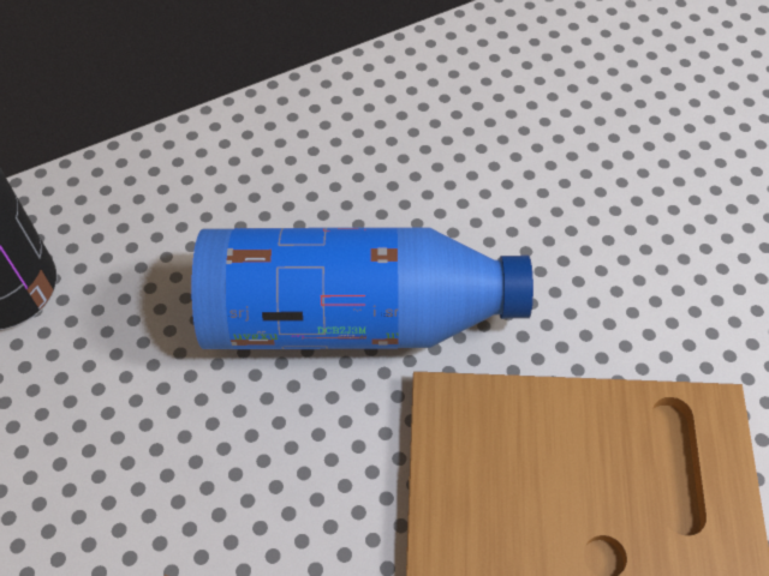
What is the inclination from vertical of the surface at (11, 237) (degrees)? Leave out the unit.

0

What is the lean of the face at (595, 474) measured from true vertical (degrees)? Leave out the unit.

90

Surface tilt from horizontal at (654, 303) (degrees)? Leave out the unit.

0

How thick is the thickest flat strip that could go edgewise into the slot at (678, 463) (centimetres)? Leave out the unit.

2

